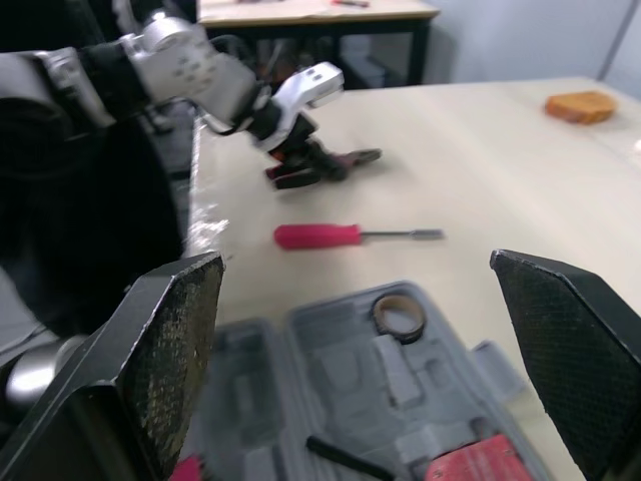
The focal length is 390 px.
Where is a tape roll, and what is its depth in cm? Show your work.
Location: (404, 305)
Opposite edges: (374, 306), (424, 328)
Size in the image = √((424 - 374)² + (328 - 306)²) = 55 px
True size ≈ 4.2 cm
Depth = focal length · true size / size in the image = 390 · 4.2 / 55 = 29.8 cm
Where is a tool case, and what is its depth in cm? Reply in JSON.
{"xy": [314, 378], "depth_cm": 27.1}
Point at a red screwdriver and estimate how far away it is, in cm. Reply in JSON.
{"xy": [303, 235], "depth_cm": 38.8}
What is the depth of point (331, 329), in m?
0.306
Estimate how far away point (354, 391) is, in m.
0.268
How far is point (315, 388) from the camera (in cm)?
26.6
